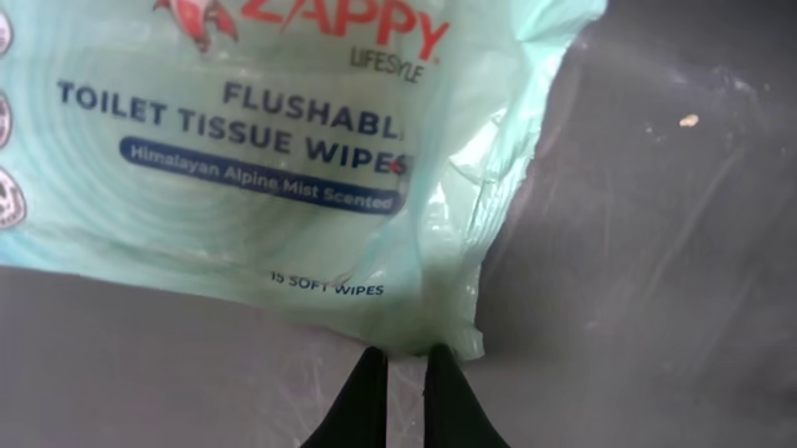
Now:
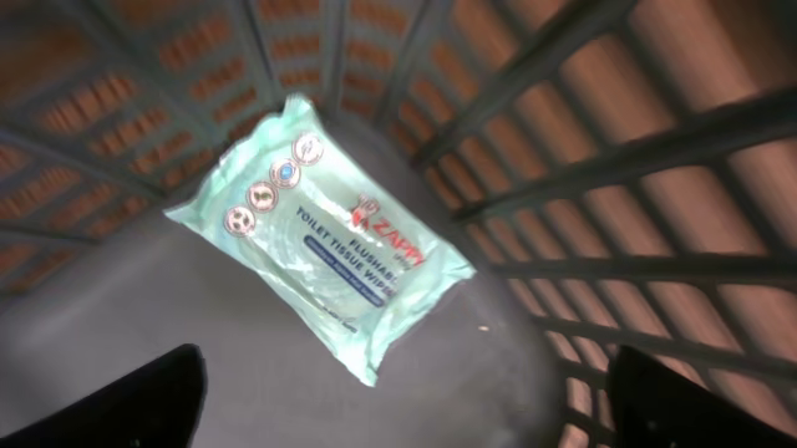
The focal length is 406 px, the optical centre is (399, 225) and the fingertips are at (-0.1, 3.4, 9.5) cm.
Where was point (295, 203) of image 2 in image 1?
[42, 78]
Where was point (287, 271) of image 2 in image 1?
[150, 247]
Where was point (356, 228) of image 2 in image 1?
[211, 48]
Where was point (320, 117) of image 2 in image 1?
out of view
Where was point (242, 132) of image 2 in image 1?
out of view
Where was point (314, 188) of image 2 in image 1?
[52, 13]
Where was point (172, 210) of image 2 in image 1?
out of view
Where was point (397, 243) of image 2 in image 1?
[336, 15]
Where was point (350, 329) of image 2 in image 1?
[362, 291]
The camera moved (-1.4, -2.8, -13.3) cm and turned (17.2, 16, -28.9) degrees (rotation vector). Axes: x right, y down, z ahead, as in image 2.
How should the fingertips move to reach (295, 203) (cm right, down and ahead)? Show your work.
Same point in image 1: (42, 78)
Lens distortion: small
Corrected for the turn = (42, 78) rotated by (-17.2, -16, 28.9) degrees = (-23, -24)
Parallax in x = -23 - 295 = -318 px
Pixels from centre = -23 - 399 = -422 px
Depth = (focal length * move right - pixels from centre * move ahead) / parallax = (406 * (-1.4) - (-422) * (-13.3)) / (-318) = (-568.4 - 5612.6) / (-318) = -6181 / (-318) = 19.4 cm
Right of the camera = (x - centre x) * depth / focal length = (295 - 399) * 19.4 / 406 = -5.0 cm
Down from the camera = (y - centre y) * depth / focal length = (203 - 225) * 19.4 / 406 = -1.1 cm
Offset = (right, down, depth) - fingertips = (-5.0, -1.1, 19.4) - (-0.1, 3.4, 9.5) = (-4.9, -4.5, 9.9) cm
Would closing now pinch that exact spot? no
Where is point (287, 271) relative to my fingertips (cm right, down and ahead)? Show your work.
Same point in image 1: (150, 247)
Lens distortion: small
Corrected for the turn = (150, 247) rotated by (-17.2, -16, 28.9) degrees = (-51, 196)
Parallax in x = -51 - 287 = -338 px
Pixels from centre = -51 - 399 = -450 px
Depth = (focal length * move right - pixels from centre * move ahead) / parallax = (406 * (-1.4) - (-450) * (-13.3)) / (-338) = (-568.4 - 5985) / (-338) = -6553.4 / (-338) = 19.4 cm
Right of the camera = (x - centre x) * depth / focal length = (287 - 399) * 19.4 / 406 = -5.4 cm
Down from the camera = (y - centre y) * depth / focal length = (271 - 225) * 19.4 / 406 = 2.2 cm
Offset = (right, down, depth) - fingertips = (-5.4, 2.2, 19.4) - (-0.1, 3.4, 9.5) = (-5.3, -1.2, 9.9) cm
Would closing now pinch that exact spot? no
